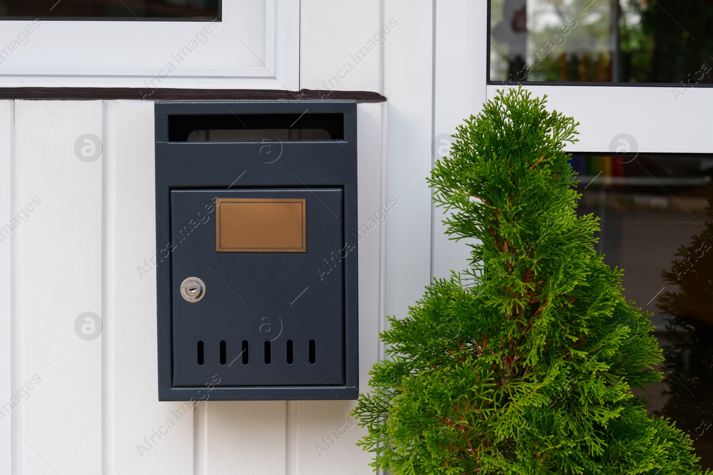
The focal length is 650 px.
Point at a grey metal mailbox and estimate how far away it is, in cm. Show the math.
Position in the image: (257, 250)
Opposite edges: (255, 103), (257, 398)
Apparent size = sqrt((257 - 255)**2 + (398 - 103)**2) = 295 px
True size ~ 30.5 cm
Distance from the camera = focal length * true size / apparent size = 650 * 30.5 / 295 = 67.2 cm
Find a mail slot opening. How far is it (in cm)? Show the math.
Position in the image: (256, 127)
Opposite edges: (168, 129), (344, 126)
Apparent size = sqrt((344 - 168)**2 + (129 - 126)**2) = 176 px
True size ~ 20.5 cm
Distance from the camera = focal length * true size / apparent size = 650 * 20.5 / 176 = 75.7 cm
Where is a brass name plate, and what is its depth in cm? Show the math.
Position in the image: (260, 225)
Opposite edges: (215, 224), (305, 225)
Apparent size = sqrt((305 - 215)**2 + (225 - 224)**2) = 90 px
True size ~ 9.2 cm
Distance from the camera = focal length * true size / apparent size = 650 * 9.2 / 90 = 66.4 cm
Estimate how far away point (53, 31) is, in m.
0.784
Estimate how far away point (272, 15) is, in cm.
77.1
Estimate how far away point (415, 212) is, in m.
0.775
